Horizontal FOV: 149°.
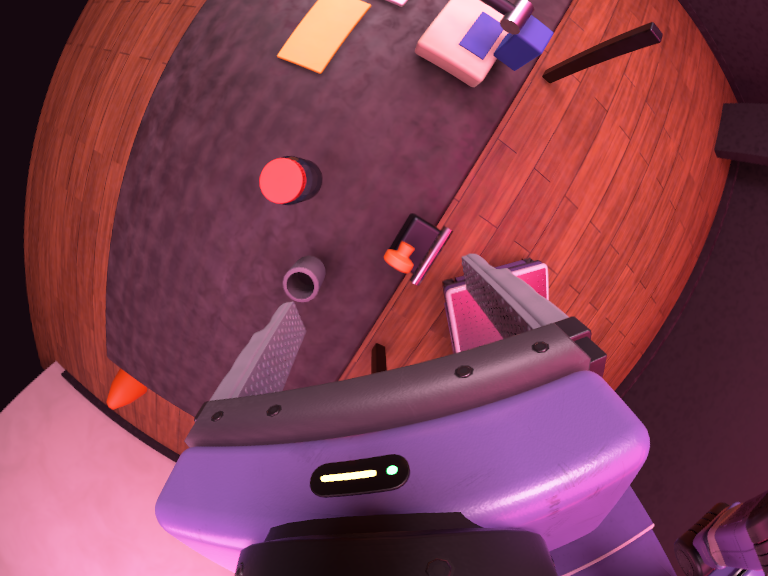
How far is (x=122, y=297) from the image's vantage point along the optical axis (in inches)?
21.78

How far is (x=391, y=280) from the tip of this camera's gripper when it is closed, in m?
0.379

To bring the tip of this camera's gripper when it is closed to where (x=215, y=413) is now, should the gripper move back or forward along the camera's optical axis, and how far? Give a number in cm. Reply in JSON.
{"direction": "back", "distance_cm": 11.4}

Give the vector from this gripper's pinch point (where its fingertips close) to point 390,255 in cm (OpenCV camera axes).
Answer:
(1.2, -5.4, 25.1)

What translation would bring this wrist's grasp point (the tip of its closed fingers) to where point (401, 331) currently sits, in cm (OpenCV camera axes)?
(9.5, 22.4, 133.3)

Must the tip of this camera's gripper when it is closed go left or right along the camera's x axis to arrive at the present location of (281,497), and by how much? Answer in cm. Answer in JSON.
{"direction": "left", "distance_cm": 1.7}

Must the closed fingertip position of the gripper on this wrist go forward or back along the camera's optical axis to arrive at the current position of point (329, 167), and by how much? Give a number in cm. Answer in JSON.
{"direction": "forward", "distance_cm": 29.6}

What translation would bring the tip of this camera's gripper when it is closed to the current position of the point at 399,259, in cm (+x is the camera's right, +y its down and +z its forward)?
(2.6, -4.7, 24.7)

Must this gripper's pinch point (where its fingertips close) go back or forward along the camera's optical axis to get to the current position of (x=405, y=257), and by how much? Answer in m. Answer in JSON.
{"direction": "forward", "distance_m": 0.258}

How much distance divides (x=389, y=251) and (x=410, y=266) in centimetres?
4.0

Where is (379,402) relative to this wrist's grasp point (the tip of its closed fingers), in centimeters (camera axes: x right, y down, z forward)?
(0.1, 2.2, -12.1)

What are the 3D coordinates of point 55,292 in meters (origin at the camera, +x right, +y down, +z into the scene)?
(-2.825, 0.039, 1.340)

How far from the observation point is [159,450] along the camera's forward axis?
1.857 meters

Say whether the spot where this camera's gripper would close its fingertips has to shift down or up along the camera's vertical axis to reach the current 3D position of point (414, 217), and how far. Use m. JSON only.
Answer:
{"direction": "up", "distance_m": 0.120}

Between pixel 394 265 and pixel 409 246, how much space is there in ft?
0.127

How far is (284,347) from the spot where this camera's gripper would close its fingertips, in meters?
0.068

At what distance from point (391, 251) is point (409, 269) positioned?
0.039 meters

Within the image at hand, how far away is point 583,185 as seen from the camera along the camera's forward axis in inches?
49.26

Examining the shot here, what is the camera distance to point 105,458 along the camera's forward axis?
139.7cm

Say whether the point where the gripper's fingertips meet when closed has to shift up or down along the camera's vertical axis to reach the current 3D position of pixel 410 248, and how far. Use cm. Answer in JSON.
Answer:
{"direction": "up", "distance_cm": 6.5}
